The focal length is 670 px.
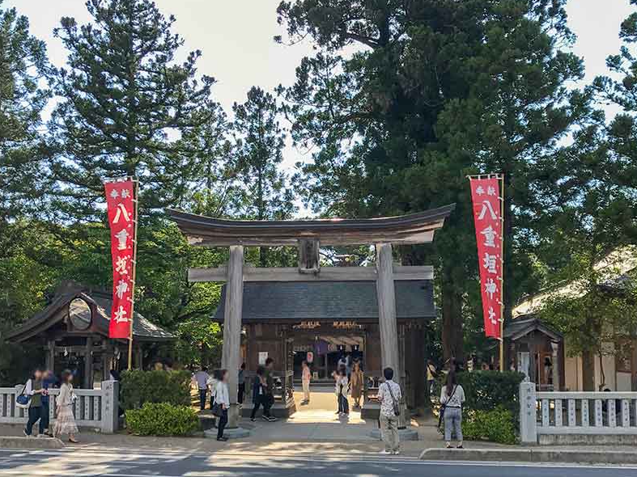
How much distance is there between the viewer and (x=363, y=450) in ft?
46.6

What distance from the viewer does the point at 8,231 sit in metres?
26.6

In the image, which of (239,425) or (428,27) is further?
(428,27)

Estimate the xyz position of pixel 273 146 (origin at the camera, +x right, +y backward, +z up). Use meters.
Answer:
(-2.12, -31.74, 4.37)

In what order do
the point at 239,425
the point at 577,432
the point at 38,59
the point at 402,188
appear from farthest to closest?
the point at 38,59
the point at 402,188
the point at 239,425
the point at 577,432

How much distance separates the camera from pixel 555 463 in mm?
12929

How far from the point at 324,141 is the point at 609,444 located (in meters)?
14.4

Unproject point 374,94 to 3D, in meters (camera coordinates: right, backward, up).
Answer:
(1.91, -22.79, 4.91)

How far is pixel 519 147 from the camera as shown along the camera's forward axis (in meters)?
20.0

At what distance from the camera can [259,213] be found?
103ft

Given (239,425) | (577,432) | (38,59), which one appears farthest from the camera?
(38,59)

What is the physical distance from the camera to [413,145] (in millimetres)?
23252

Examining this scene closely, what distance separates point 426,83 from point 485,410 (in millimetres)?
11799

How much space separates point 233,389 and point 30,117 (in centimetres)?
1603

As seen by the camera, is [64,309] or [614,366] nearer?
[64,309]

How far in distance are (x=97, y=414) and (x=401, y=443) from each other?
7.58 metres

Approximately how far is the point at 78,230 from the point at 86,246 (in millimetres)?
1374

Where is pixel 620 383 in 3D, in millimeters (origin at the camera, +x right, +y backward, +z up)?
(11116, -24551, -5349)

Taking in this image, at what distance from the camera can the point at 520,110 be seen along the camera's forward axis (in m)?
20.5

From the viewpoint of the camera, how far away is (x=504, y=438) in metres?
14.7

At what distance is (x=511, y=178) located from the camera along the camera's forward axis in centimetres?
1967

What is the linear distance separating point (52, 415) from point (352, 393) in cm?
1152

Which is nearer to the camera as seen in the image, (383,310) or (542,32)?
(383,310)
